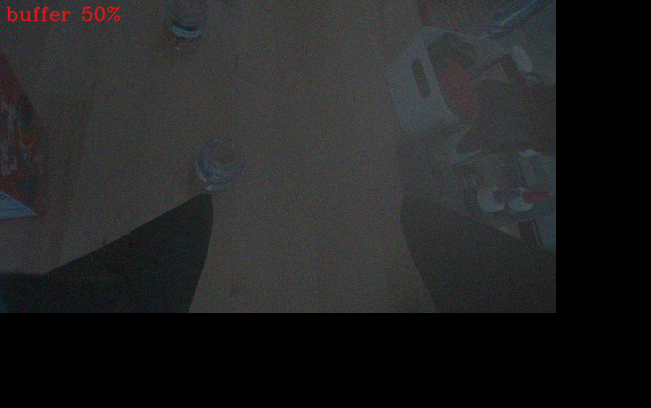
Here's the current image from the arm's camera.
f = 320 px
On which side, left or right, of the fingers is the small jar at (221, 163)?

left

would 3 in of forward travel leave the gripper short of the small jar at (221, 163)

Yep.

